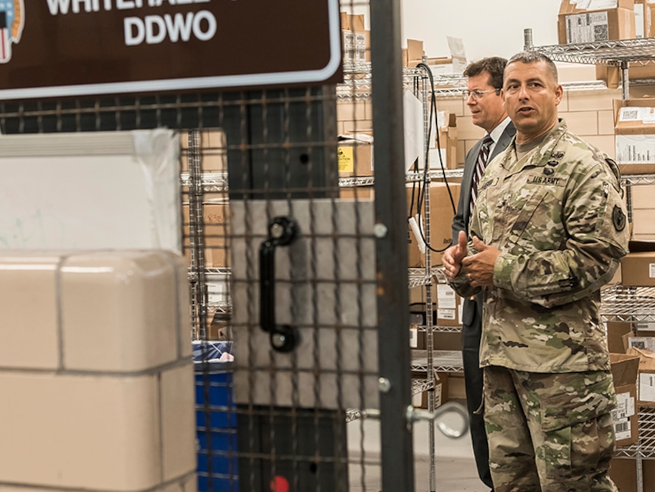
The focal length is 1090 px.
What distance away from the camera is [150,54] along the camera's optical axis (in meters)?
1.21

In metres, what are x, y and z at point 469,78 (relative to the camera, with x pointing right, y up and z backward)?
(0.62, 0.73, -4.75)

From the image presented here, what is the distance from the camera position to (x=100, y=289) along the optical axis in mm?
1085

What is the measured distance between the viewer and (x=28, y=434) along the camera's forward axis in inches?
44.3

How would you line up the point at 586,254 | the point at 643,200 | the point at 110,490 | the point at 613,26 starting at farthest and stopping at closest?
the point at 643,200
the point at 613,26
the point at 586,254
the point at 110,490

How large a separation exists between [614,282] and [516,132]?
1602 mm

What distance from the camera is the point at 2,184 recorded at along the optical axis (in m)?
1.27

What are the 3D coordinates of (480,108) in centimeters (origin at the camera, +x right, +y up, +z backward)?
(65, 58, -464)

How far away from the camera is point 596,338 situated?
3.19 metres

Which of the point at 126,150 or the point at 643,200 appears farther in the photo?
the point at 643,200

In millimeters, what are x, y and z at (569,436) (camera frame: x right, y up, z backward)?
(690, -543, -3105)

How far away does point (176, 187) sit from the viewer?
3.96 feet

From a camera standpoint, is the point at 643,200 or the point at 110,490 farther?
the point at 643,200

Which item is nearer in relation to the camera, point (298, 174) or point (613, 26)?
point (298, 174)

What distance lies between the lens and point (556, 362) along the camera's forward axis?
3.13m

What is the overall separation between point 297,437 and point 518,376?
2119mm

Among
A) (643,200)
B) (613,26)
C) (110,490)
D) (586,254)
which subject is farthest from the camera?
(643,200)

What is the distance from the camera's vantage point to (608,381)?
3191mm

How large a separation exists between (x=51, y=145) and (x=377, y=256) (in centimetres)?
40

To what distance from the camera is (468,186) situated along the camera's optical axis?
4311mm

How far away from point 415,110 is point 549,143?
2.09 meters

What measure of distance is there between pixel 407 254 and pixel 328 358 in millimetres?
142

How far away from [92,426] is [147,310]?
13 cm
